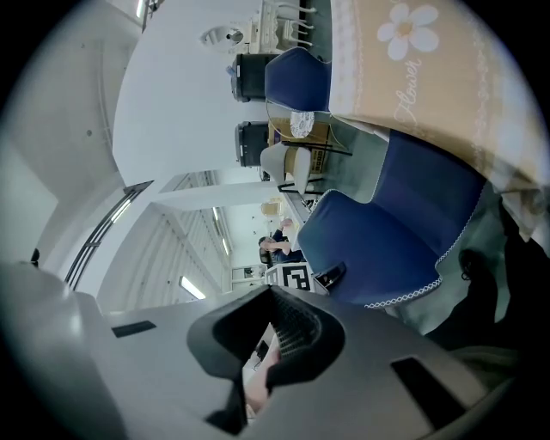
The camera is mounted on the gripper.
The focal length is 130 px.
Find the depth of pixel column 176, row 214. ~2.23 m
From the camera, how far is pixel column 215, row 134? ~1.82 m
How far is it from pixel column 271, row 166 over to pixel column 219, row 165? ~1.31 m
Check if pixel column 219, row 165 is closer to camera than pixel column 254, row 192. no
